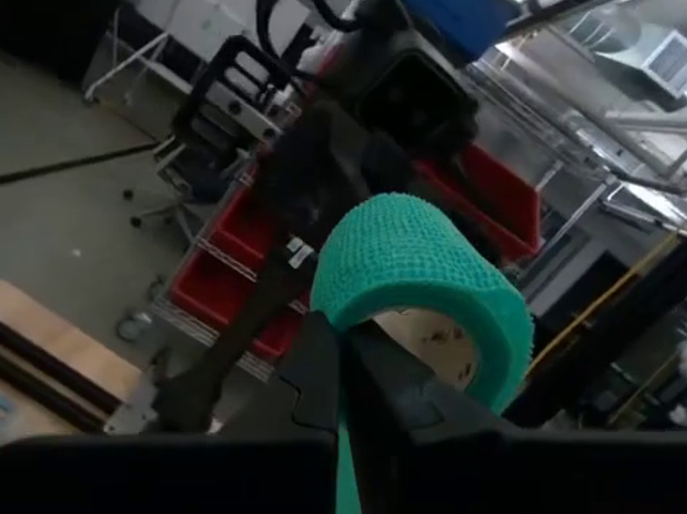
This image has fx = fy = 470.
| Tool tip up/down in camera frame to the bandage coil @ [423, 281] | up |
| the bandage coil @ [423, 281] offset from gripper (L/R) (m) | 0.017 right |
